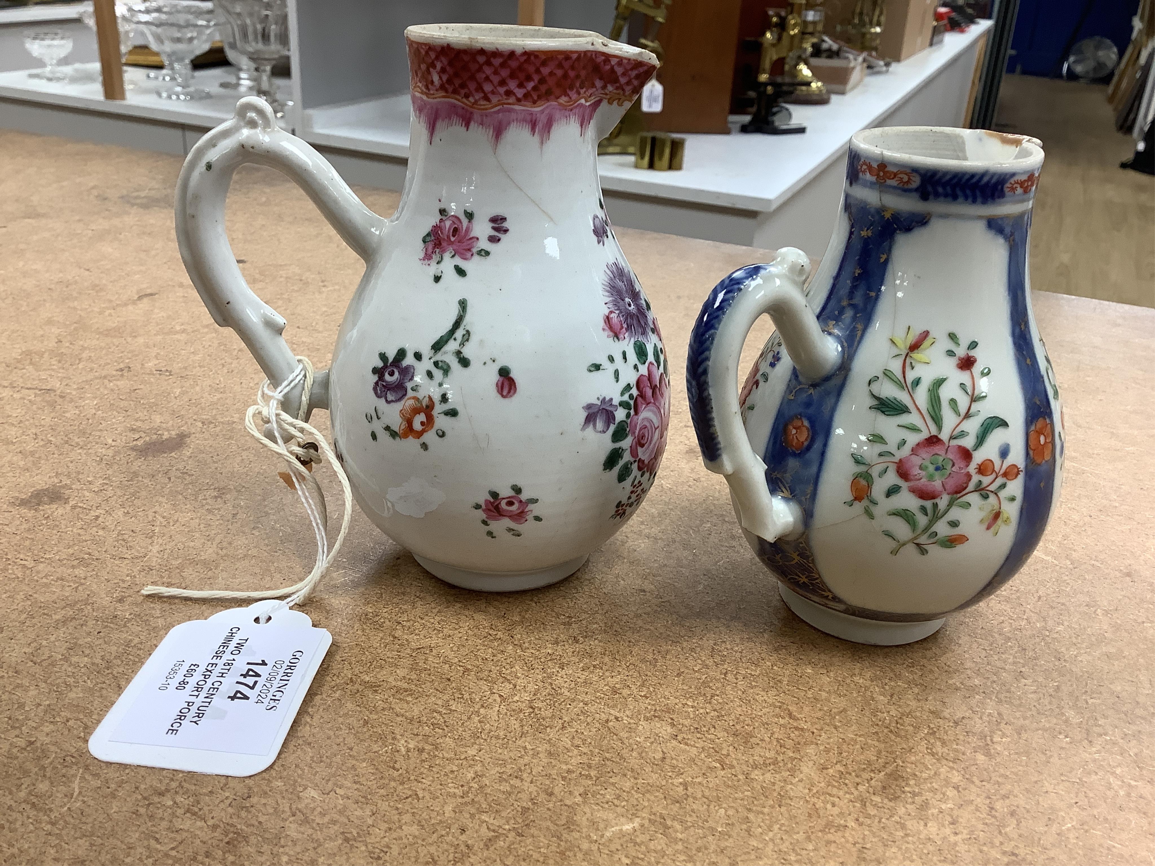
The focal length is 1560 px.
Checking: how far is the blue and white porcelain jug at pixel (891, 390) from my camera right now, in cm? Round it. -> Around 33 centimetres.
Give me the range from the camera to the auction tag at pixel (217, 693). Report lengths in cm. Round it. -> It's 34 centimetres away.
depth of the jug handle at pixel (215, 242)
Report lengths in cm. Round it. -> Depth: 37 centimetres.
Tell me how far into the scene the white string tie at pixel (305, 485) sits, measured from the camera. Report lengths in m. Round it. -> Looks like 0.38 metres.
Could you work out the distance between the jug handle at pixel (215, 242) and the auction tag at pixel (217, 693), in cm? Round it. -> 11 centimetres or so.
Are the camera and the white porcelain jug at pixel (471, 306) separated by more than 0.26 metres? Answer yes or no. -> yes
